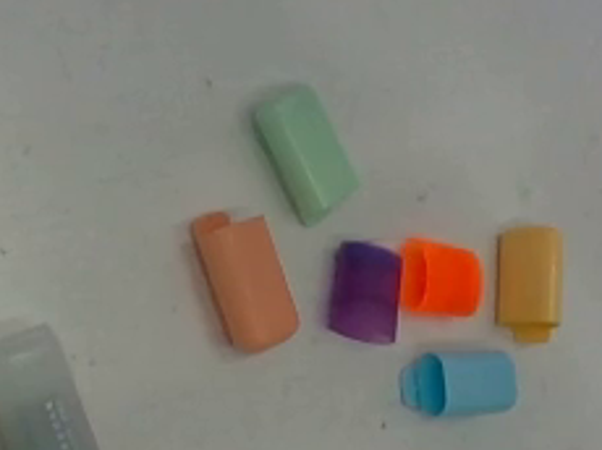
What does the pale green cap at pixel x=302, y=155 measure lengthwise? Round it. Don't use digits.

Four centimetres

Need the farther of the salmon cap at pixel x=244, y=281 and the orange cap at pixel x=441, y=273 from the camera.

The orange cap

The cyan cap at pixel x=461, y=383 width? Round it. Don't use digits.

Two centimetres

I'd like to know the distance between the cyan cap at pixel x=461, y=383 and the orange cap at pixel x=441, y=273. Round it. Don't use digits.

Four centimetres

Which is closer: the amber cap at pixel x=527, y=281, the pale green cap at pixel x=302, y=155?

The pale green cap

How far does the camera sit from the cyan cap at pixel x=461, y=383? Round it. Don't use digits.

Thirty-seven centimetres

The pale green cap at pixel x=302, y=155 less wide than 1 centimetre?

No

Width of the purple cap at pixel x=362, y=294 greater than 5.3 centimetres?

No

